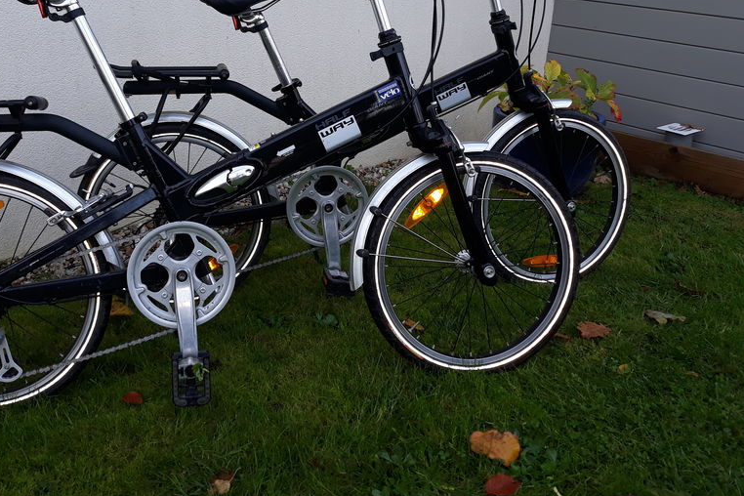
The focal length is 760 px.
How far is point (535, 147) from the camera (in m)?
1.911
